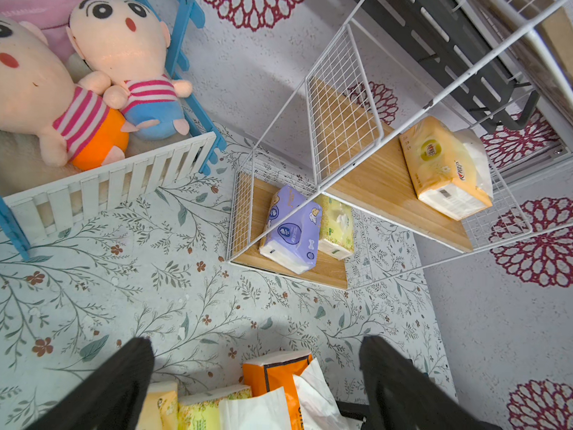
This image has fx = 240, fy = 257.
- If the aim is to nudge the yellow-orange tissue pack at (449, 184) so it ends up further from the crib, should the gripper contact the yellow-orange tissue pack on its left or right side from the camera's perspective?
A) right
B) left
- B
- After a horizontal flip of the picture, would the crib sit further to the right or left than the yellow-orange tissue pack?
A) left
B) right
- B
